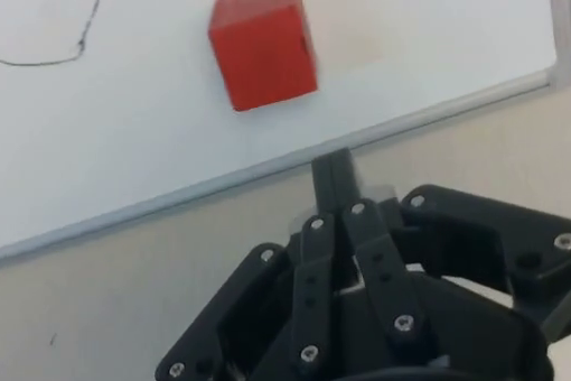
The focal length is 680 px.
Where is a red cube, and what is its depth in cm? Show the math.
Location: (261, 39)
Endpoints: (217, 58), (309, 35)
Apparent size = sqrt((309 - 217)^2 + (58 - 35)^2) = 95 px
Physical size: about 5.0 cm
Distance = focal length * physical size / apparent size = 680 * 5.0 / 95 = 35.8 cm
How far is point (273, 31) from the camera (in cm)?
35.3
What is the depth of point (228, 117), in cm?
44.2
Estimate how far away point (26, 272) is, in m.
0.54
